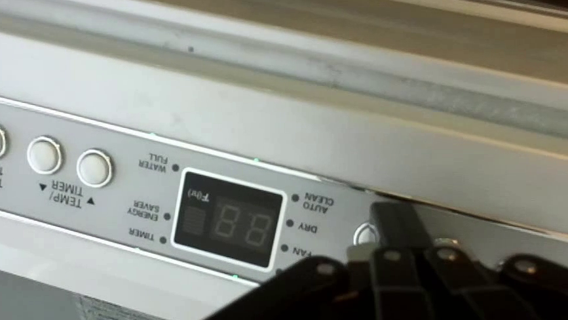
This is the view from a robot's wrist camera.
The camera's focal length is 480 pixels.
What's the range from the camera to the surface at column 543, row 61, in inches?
The surface at column 543, row 61 sits about 7.6 in away.
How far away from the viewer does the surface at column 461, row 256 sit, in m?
Estimated at 0.125 m.
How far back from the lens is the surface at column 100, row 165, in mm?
The depth is 197 mm.
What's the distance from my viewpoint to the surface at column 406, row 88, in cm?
About 18.3 cm from the camera.
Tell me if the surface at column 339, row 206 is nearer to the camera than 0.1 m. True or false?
False.
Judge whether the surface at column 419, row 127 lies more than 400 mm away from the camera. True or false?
False.
